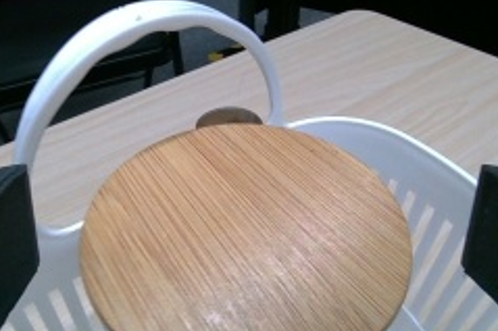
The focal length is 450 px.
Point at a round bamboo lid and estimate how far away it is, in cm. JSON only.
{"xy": [249, 248], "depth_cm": 8.8}
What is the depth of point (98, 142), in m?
0.326
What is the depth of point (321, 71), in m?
0.394
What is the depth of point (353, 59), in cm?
41.0
